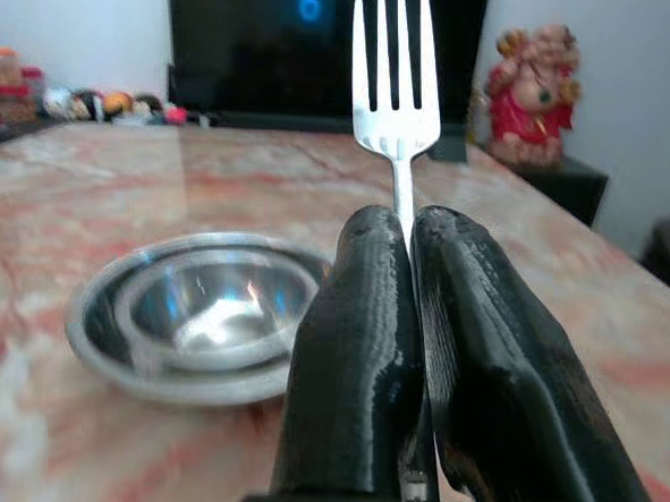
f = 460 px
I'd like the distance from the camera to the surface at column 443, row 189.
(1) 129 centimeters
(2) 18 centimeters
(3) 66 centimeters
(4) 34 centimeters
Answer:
(3) 66 centimeters
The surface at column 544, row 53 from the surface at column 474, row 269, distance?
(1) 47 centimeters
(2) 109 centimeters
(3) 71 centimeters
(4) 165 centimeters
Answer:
(4) 165 centimeters
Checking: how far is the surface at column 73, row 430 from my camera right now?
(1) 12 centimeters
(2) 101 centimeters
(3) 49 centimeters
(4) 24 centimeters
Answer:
(4) 24 centimeters
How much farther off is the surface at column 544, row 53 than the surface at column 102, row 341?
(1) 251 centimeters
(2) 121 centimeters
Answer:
(2) 121 centimeters
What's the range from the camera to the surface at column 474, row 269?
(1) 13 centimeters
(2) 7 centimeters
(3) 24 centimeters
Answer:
(2) 7 centimeters
